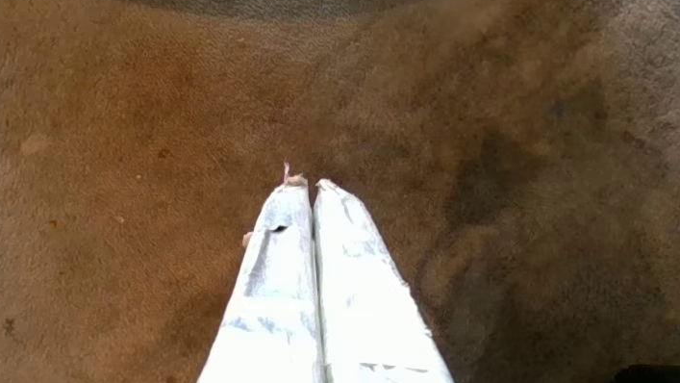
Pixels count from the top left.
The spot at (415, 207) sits 60.3 cm from the camera.
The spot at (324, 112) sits 60.0 cm from the camera.
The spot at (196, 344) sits 56.7 cm from the camera.
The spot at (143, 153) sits 57.5 cm from the camera.
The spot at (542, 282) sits 61.2 cm from the camera.
